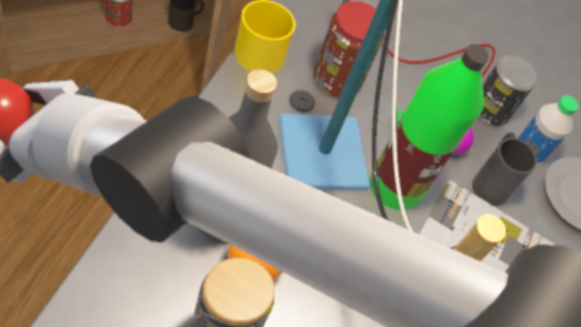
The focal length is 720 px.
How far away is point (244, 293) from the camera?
82.0 cm

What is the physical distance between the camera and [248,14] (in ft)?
3.77

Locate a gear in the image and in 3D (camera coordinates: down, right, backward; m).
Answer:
(300,97), at (-0.104, 0.018, -1.150)

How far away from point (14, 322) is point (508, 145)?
3.911 ft

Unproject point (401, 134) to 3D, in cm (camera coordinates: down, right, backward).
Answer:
(-4.0, 15.1, -97.1)

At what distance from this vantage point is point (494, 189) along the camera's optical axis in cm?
108.4

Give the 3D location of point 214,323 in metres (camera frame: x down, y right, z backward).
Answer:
(0.177, -0.083, -0.815)

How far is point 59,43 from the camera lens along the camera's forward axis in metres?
2.15

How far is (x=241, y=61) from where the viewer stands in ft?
3.81

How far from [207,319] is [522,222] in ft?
1.82

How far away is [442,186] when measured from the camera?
1.12m

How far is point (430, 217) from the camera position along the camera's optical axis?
3.516ft

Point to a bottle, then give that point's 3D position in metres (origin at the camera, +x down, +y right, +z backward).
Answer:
(550, 127), at (-0.059, 0.414, -1.100)

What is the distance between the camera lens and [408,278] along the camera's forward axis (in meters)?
0.38
